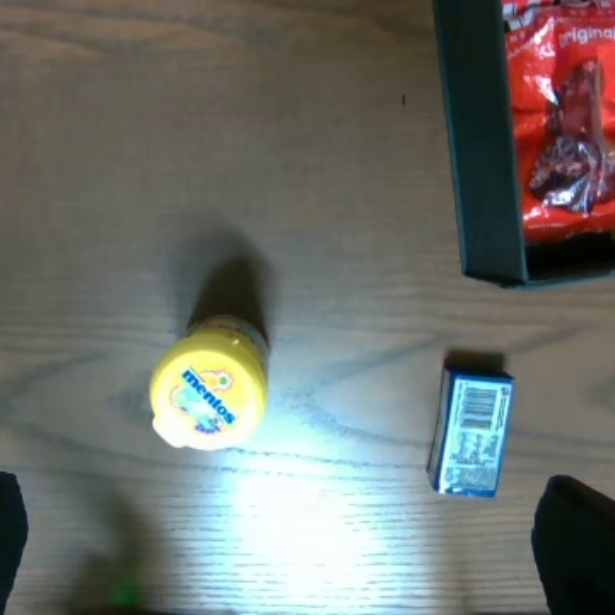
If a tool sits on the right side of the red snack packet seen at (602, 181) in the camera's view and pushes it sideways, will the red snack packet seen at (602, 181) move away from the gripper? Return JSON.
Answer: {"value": "no"}
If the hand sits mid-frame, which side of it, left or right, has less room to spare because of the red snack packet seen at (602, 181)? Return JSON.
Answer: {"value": "right"}
